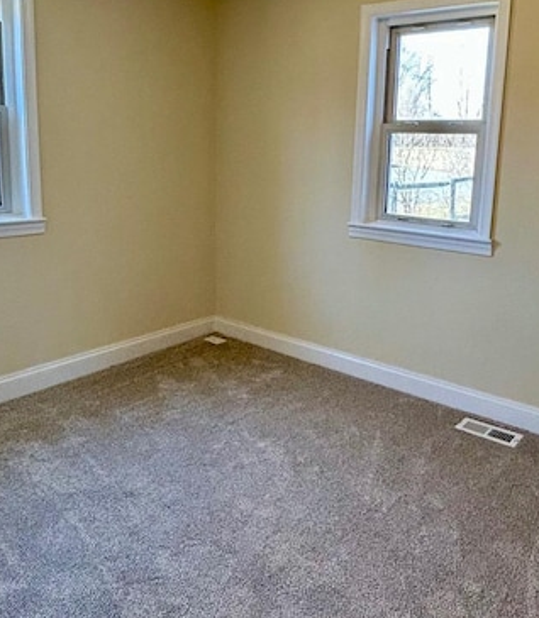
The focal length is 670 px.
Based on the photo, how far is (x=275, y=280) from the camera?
4.51m

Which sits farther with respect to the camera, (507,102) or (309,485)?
(507,102)

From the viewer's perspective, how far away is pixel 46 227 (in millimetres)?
3779

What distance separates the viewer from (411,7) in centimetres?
358

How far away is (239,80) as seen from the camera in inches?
178

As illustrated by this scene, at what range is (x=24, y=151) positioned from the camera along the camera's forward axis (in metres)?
3.62

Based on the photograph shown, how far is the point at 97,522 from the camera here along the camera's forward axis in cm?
251

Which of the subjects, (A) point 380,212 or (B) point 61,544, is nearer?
(B) point 61,544

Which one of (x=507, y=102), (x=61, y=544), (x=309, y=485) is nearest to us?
(x=61, y=544)

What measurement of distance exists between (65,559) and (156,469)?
2.25 feet

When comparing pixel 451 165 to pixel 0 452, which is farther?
pixel 451 165

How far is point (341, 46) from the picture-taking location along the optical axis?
12.9 feet

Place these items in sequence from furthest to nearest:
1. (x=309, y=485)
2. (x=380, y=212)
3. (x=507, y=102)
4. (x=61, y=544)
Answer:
1. (x=380, y=212)
2. (x=507, y=102)
3. (x=309, y=485)
4. (x=61, y=544)

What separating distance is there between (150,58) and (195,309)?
165cm

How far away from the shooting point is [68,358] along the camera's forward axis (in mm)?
4010

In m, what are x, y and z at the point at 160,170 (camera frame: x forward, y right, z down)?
(4.36, -0.69, -0.87)

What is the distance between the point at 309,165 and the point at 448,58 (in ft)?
3.36

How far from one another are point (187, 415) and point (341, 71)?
2.17 meters

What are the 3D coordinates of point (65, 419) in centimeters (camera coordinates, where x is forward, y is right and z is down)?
(345, -105, 58)

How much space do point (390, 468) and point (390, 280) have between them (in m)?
1.31

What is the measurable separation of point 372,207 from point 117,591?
2646mm

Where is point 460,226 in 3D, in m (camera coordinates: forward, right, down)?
(3.62, 1.04, -0.45)

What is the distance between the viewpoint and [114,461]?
2.99 meters
